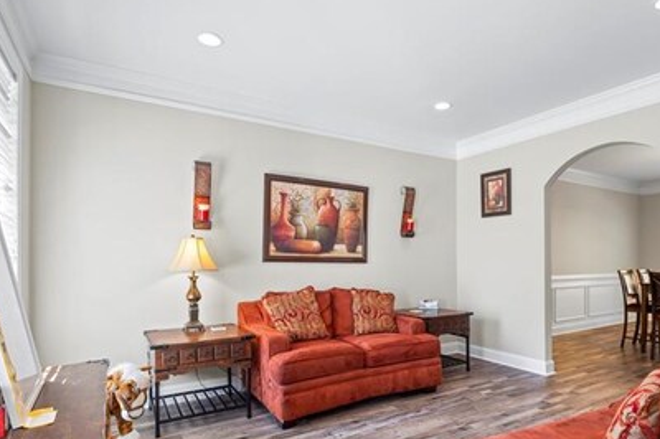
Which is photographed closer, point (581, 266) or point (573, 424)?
point (573, 424)

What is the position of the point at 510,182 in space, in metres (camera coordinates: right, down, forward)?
(2.01, -0.40, 4.38)

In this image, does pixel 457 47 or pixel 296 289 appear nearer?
pixel 457 47

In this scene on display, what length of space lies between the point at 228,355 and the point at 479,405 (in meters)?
2.02

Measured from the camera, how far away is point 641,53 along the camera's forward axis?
2.83 meters

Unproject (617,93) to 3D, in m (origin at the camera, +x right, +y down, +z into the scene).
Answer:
(2.52, -1.09, 3.40)

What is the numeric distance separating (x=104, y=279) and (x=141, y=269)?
0.83 ft

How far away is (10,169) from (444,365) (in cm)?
409

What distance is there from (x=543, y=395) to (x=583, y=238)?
4.24 m

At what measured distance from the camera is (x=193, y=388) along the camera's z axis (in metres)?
3.58

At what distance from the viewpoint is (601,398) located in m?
3.22

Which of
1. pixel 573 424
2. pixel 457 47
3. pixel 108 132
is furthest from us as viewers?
pixel 108 132

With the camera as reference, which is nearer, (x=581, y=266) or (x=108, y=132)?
(x=108, y=132)

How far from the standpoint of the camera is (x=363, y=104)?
4.01m

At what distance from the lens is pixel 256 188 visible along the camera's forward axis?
13.0ft

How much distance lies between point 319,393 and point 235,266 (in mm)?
1409

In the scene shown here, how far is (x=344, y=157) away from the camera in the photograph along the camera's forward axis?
4.43 metres

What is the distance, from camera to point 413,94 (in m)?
3.72

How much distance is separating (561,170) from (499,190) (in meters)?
0.71

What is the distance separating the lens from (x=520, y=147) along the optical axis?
14.2ft

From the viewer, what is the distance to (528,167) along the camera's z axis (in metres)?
4.20

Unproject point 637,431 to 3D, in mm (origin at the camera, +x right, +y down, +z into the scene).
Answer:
(762, 524, 900)

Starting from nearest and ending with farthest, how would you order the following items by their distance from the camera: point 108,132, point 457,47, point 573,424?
1. point 573,424
2. point 457,47
3. point 108,132
